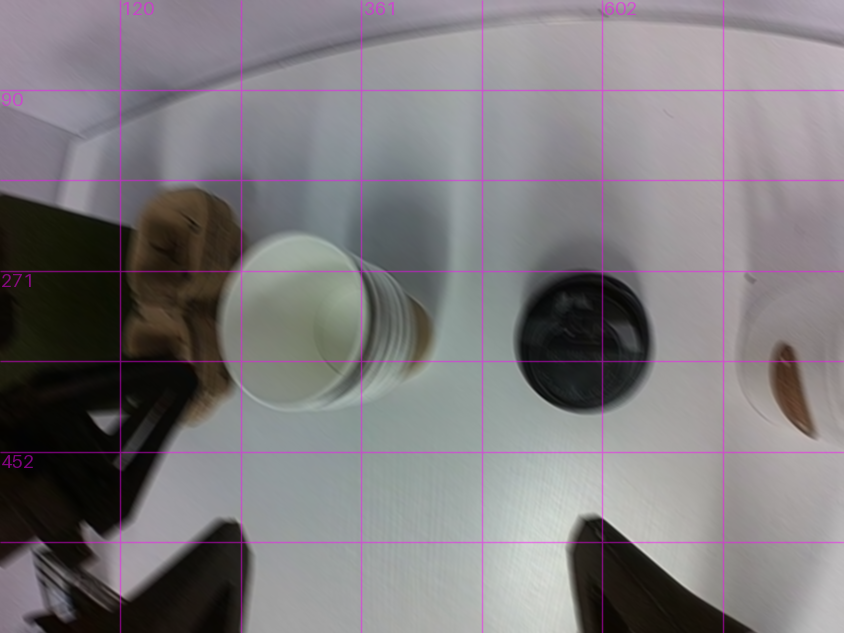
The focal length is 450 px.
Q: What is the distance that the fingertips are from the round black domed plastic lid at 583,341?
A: 21.0 centimeters
